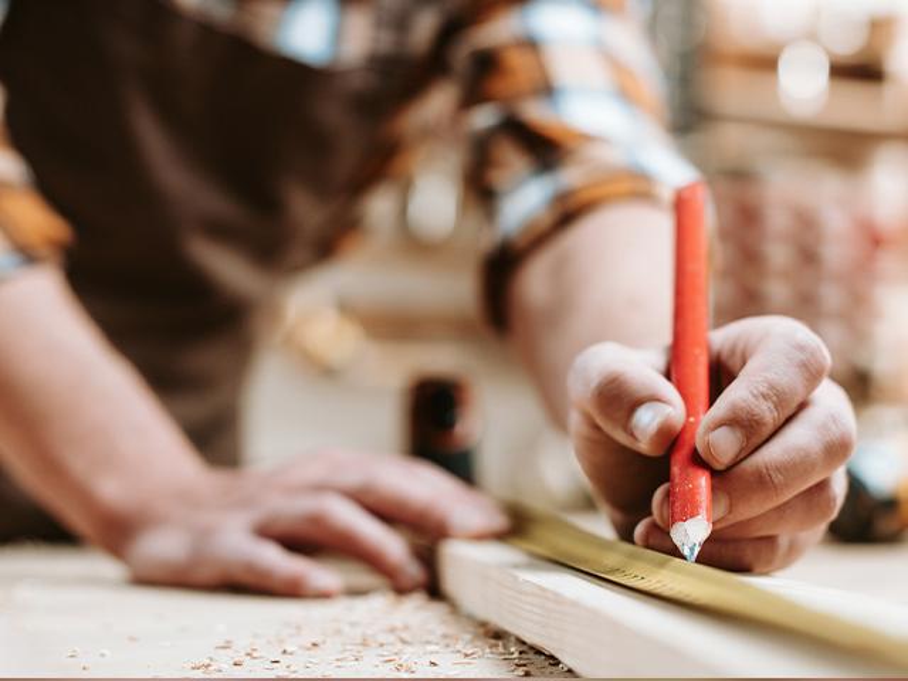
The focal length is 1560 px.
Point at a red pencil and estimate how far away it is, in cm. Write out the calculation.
Position in the image: (691, 375)
Opposite edges: (688, 559), (691, 185)
Size in pixels = √((691 - 688)² + (559 - 185)²) = 374 px
Physical size ≈ 16.0 cm
Distance = focal length × physical size / size in pixels = 1560 × 16.0 / 374 = 66.7 cm
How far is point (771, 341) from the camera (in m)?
0.66
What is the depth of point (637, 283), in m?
0.86
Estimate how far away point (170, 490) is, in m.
0.88
